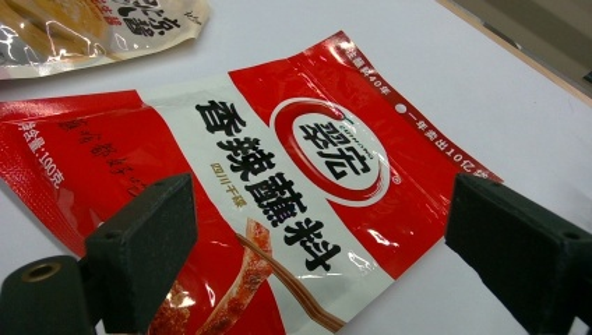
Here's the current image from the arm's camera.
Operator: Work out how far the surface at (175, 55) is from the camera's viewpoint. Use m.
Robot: Approximately 0.193 m.
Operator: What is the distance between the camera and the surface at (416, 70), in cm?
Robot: It's 26.9 cm away.
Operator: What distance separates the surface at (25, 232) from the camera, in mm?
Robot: 117 mm or so.
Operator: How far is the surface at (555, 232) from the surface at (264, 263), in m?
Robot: Roughly 0.090 m.
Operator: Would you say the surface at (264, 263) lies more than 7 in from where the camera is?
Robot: no
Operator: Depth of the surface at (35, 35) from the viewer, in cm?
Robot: 15.0 cm from the camera.
